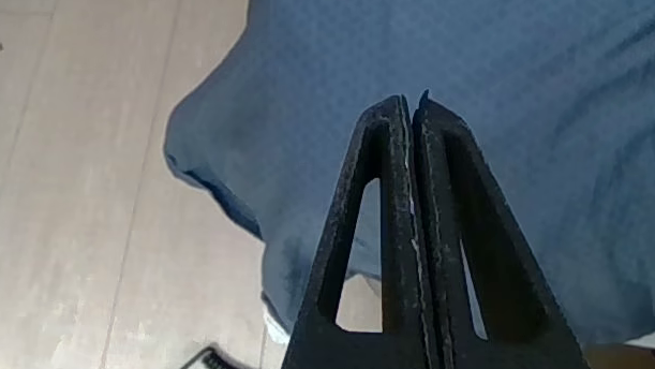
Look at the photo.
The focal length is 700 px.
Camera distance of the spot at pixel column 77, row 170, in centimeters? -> Depth: 113.6 cm.
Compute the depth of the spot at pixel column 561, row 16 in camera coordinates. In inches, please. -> 13.3 in.
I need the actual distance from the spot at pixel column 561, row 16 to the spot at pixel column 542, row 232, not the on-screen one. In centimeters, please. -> Around 10.8 cm, point to point.
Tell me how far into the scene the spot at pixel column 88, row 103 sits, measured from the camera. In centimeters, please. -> The spot at pixel column 88, row 103 sits about 117.6 cm away.
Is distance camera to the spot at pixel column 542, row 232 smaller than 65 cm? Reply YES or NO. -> YES
